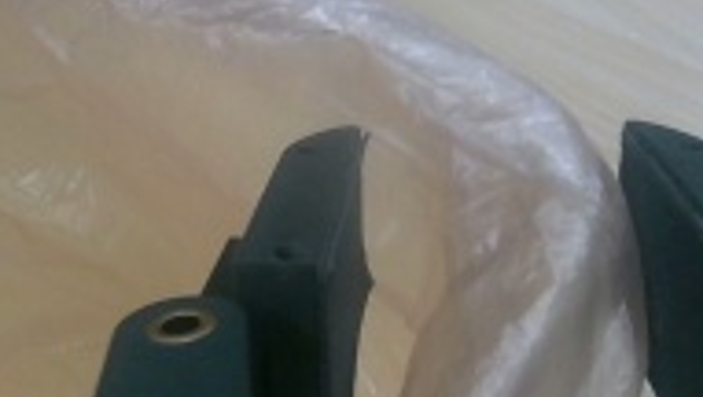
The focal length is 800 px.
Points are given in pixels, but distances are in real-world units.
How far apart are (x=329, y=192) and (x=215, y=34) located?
5.6cm

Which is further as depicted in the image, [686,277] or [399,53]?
[399,53]

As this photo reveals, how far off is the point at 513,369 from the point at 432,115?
3.6cm

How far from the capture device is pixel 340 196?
0.08 metres

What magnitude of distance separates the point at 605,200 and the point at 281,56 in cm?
5.9

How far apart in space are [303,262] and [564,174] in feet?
0.10

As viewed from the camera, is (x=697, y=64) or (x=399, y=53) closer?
(x=399, y=53)

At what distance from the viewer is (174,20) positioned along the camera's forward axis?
13.4cm

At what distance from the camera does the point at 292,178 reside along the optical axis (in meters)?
0.09

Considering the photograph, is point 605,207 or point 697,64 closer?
point 605,207

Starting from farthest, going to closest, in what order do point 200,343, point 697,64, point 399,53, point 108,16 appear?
1. point 697,64
2. point 108,16
3. point 399,53
4. point 200,343

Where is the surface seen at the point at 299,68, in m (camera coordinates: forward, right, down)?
(0.122, -0.008, -0.020)

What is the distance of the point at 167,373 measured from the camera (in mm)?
63

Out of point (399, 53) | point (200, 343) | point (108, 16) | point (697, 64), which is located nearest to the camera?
point (200, 343)

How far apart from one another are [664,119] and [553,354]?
0.26m

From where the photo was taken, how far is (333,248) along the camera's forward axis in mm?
75

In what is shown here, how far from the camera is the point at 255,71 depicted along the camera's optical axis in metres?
0.13

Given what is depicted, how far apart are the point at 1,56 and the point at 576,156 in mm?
124

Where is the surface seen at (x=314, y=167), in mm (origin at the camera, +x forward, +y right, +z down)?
(90, -4, -4)

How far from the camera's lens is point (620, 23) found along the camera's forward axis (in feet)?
1.12

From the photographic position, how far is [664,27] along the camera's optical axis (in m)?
0.34

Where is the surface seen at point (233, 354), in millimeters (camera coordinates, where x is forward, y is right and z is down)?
(65, -9, 12)

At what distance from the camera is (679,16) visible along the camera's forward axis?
0.34 m
